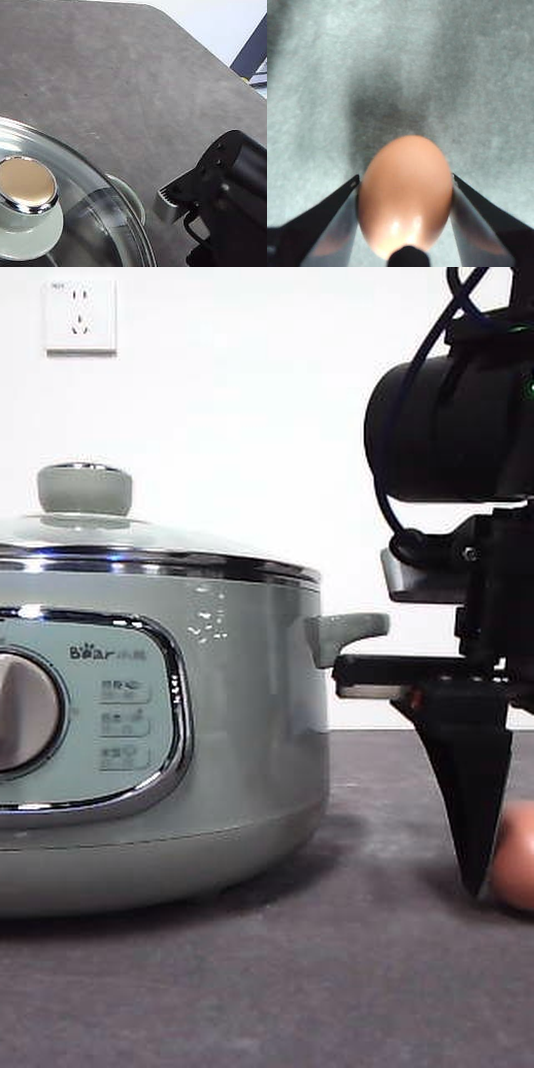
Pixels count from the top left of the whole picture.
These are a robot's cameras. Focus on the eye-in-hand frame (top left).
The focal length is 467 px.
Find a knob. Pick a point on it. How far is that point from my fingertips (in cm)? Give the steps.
Where the fingertips would meet: pixel (85, 189), depth ≈ 13.3 cm
Knob: pixel (25, 186), depth ≈ 28.0 cm
Ahead = object depth - fingertip depth = 28.0 - 13.3 = 14.7 cm
Right of the fingertips ≈ -3.6 cm
Down from the fingertips ≈ 2.8 cm
Distance = sqrt(ahead^2 + right^2 + down^2) = sqrt(14.7^2 + (-3.6)^2 + 2.8^2) = 15.4 cm
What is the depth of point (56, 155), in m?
0.404
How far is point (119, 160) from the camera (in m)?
0.653
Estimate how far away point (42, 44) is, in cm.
81.8
